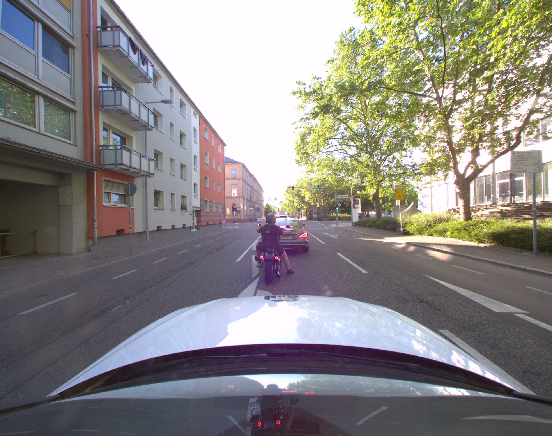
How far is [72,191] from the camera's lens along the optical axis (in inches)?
354

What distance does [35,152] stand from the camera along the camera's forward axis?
679 centimetres

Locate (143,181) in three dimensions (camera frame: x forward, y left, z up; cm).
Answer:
(1318, 820, 221)

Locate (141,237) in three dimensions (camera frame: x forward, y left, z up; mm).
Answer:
(13326, 8348, -1188)

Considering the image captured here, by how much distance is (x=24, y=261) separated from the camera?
7.56 m

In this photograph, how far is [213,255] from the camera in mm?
8850

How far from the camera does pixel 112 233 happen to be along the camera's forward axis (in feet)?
35.4

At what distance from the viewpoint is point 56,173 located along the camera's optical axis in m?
8.87

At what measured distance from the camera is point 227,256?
836 cm

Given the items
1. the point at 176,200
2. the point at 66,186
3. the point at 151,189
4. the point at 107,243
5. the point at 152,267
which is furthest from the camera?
the point at 176,200

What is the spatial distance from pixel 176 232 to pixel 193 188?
511cm

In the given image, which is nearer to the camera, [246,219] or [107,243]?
[107,243]

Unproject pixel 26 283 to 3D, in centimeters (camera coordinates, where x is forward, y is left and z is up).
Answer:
(559, 644, -165)

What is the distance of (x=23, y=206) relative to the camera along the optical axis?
919 centimetres

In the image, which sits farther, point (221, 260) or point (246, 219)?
point (246, 219)

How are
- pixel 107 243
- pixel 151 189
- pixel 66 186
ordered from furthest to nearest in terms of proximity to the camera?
pixel 151 189 → pixel 107 243 → pixel 66 186

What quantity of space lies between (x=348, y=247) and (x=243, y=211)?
133 feet

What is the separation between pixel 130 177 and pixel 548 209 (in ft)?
83.1

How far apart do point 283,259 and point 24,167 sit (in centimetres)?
1008

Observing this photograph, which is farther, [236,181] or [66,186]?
[236,181]

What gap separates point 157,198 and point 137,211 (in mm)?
3028

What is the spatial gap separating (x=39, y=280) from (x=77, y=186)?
193 inches

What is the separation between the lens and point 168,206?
52.7 ft
